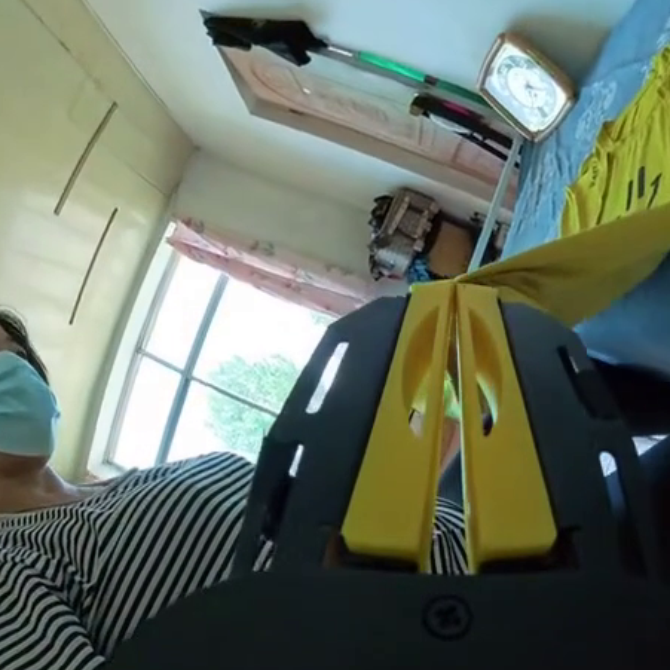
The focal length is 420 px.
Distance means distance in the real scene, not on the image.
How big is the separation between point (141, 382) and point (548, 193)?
235.70 inches

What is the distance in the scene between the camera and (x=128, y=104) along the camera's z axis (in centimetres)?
426.0

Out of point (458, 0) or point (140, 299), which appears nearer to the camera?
point (458, 0)

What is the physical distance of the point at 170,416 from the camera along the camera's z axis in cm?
591.4

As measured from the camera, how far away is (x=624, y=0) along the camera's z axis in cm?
109.5

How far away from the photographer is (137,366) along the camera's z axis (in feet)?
19.835

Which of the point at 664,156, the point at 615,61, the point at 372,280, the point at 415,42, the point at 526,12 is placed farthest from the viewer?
the point at 372,280

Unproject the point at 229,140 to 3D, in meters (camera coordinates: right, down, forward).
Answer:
(-1.464, -2.432, 5.088)

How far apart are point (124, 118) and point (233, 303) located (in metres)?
2.743

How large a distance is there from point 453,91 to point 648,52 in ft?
5.300

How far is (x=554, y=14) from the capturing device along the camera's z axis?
1388mm

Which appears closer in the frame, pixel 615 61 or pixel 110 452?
pixel 615 61

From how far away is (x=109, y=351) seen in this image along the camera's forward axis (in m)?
5.798

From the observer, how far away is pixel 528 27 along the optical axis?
1559 millimetres

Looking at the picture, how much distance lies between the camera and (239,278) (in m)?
5.504

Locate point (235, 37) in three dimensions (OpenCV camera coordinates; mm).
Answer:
(-846, -2076, 2590)

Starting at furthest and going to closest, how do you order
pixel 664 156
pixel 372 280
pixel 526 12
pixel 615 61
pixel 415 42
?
pixel 372 280 → pixel 415 42 → pixel 526 12 → pixel 615 61 → pixel 664 156

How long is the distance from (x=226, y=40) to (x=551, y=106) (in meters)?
2.394

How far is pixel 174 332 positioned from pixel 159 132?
8.800ft

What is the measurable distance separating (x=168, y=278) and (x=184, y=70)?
3012 millimetres

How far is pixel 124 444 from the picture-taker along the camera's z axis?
19.954 ft

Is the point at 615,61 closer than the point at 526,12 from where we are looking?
Yes

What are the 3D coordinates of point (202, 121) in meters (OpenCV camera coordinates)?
(-1.778, -2.576, 4.827)
